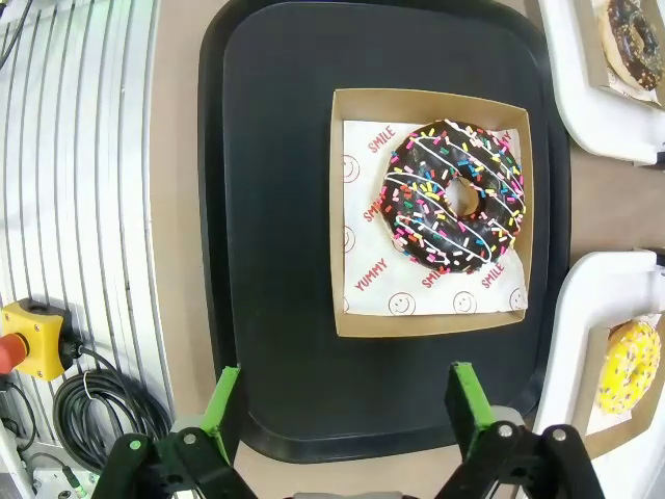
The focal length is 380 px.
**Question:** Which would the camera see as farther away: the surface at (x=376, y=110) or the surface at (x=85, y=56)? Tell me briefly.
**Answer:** The surface at (x=85, y=56) is the more distant one.

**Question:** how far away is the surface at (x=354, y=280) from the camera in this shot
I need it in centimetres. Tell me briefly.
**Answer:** The depth is 24.6 cm.

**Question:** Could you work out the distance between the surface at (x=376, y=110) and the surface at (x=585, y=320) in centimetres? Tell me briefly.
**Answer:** Estimated: 24.7 cm.

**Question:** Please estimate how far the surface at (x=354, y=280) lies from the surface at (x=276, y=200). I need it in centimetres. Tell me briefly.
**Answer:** It comes to 7.4 cm.

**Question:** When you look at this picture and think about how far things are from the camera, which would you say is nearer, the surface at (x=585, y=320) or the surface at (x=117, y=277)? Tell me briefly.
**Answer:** Going with the surface at (x=585, y=320).

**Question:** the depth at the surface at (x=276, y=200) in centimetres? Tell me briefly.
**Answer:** Close to 24.4 cm.

